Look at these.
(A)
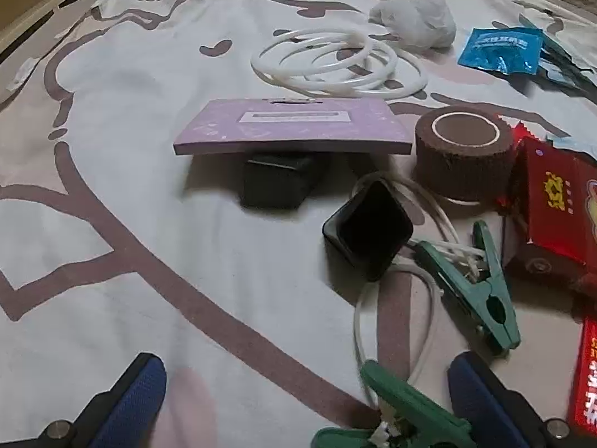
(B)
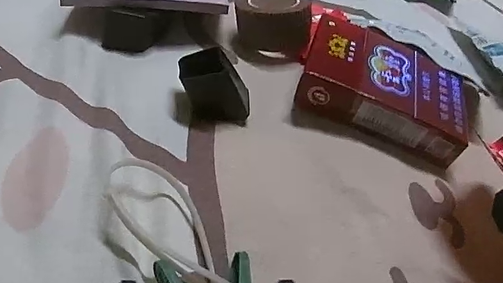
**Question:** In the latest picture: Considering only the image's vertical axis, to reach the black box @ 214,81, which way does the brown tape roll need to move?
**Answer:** Down.

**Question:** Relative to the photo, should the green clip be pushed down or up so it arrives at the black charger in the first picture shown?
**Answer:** Up.

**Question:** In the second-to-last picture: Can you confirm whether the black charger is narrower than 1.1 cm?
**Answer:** No.

